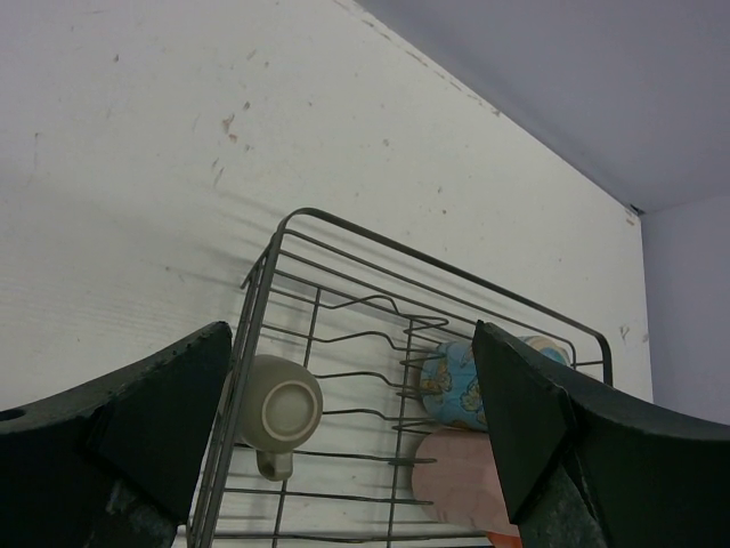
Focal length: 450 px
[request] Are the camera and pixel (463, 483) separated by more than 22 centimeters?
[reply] yes
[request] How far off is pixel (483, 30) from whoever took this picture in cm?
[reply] 56.5 centimeters
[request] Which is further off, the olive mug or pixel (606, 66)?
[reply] pixel (606, 66)
